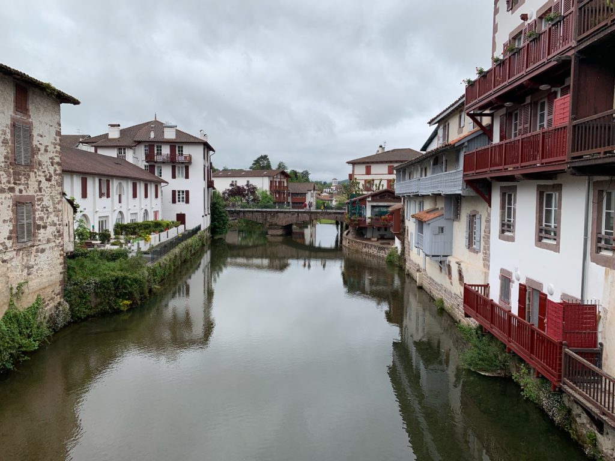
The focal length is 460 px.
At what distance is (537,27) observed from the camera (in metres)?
13.7

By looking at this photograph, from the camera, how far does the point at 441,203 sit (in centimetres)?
2506

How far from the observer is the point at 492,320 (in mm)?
13461

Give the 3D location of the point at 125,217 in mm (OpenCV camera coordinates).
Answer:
(-14833, -1054, 37594)

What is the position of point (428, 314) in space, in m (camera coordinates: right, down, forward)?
(5.93, 4.13, 22.56)

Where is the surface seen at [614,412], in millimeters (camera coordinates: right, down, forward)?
(5389, 3204, 8094)

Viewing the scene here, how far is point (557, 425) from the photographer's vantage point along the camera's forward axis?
11109 millimetres

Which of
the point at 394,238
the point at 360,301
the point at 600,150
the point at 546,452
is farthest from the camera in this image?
the point at 394,238

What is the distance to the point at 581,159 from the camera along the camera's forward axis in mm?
9211

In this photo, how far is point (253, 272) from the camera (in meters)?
35.5

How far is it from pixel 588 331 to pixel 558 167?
357 centimetres

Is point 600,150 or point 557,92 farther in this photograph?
point 557,92

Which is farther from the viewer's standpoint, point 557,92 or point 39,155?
point 39,155

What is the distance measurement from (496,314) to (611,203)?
4770 millimetres

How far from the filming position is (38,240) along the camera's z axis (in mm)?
16797

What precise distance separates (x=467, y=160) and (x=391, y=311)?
10166 millimetres

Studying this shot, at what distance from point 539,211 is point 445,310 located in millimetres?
11106

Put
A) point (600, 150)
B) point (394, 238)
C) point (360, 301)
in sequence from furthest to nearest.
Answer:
point (394, 238), point (360, 301), point (600, 150)

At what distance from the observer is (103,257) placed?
23484mm

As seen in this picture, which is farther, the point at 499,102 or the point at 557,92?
the point at 499,102

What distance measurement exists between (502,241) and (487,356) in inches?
146

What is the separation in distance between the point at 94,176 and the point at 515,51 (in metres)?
27.4

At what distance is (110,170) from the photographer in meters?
34.4
